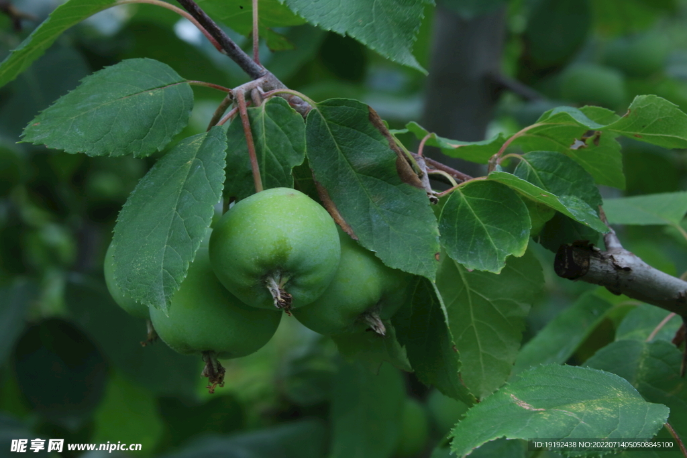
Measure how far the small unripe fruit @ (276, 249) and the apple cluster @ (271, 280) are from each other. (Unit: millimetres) The distance of the small unripe fruit @ (276, 249) from the apple cluster @ (271, 280) is about 9 mm.
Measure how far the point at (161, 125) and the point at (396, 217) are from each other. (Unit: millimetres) The distance of the point at (161, 125) from the point at (396, 217) is about 87 mm.
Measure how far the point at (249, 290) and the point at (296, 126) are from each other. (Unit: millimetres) The distance of the point at (249, 290) from the point at (296, 126) is about 59 mm.
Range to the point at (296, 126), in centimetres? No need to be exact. Relative to the camera, the point at (296, 126) sits at a depth of 28 cm.
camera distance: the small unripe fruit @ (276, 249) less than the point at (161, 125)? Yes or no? yes
